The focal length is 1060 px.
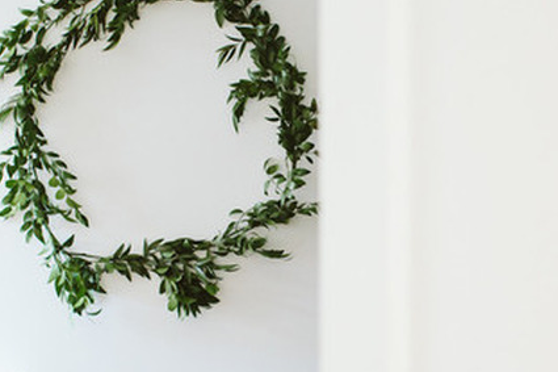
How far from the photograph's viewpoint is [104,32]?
3254 mm

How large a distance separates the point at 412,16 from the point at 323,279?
35 centimetres

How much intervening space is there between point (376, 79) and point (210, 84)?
194 centimetres

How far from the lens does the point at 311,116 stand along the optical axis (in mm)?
3173

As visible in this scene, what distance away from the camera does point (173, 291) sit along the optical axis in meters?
3.14

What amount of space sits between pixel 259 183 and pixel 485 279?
1.91m

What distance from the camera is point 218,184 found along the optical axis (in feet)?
10.6

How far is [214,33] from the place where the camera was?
327 centimetres

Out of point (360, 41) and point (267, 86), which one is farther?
point (267, 86)

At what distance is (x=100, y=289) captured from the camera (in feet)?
10.4

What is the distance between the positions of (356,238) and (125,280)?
77.4 inches

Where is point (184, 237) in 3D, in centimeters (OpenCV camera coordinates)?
(-29, 16, 322)

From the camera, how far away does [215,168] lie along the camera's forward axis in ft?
10.6

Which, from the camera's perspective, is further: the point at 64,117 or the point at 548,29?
the point at 64,117

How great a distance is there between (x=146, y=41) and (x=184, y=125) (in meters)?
0.28

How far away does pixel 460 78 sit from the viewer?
135 centimetres

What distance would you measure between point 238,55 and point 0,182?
2.66 ft

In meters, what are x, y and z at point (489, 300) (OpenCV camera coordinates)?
(0.27, 0.14, 1.34)

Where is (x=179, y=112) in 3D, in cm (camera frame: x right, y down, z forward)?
(-30, -22, 325)

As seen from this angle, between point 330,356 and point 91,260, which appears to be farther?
point 91,260

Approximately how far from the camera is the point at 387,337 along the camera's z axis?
4.37ft
